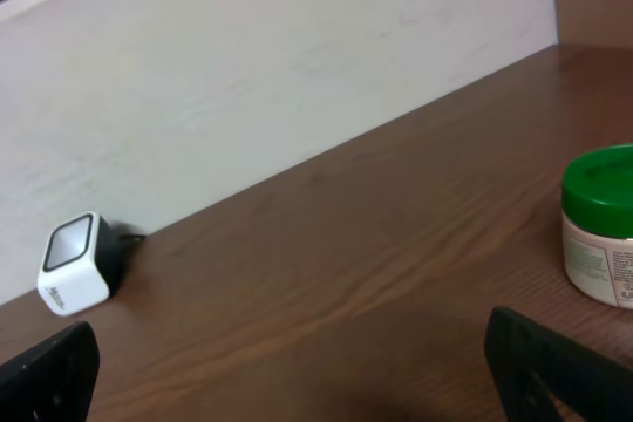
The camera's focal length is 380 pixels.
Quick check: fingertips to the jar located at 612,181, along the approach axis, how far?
134mm
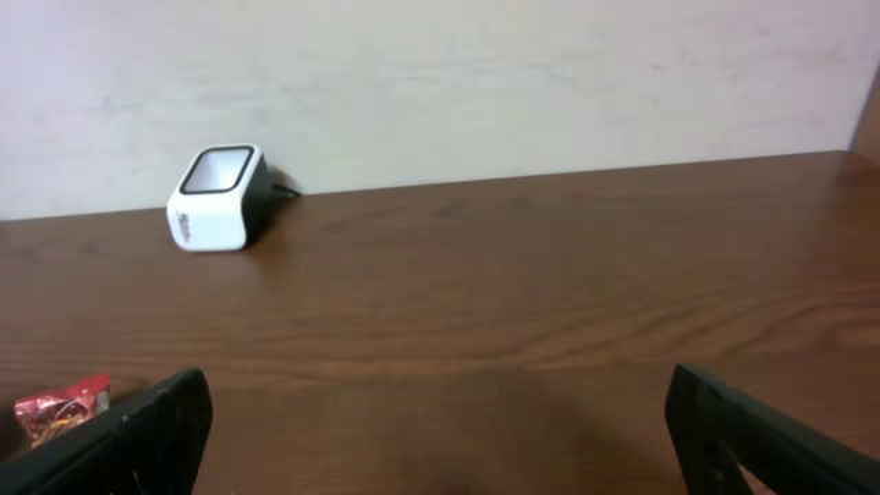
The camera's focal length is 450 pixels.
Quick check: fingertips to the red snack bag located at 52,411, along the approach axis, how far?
132mm
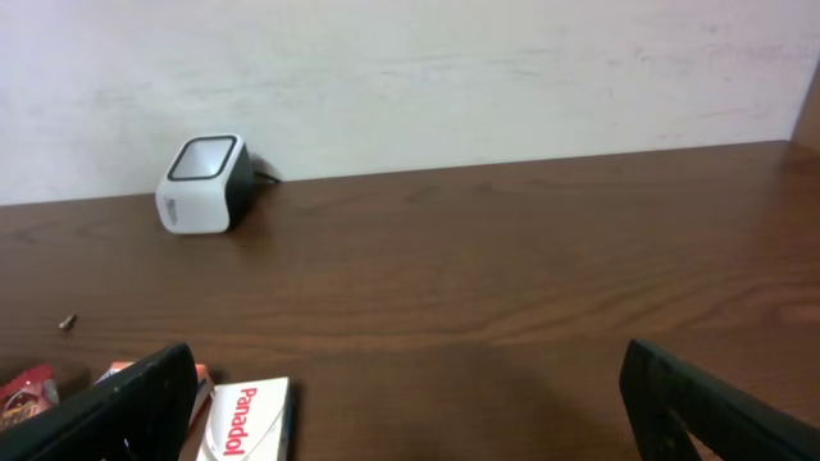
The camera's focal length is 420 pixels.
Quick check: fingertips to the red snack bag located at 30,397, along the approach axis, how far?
124mm
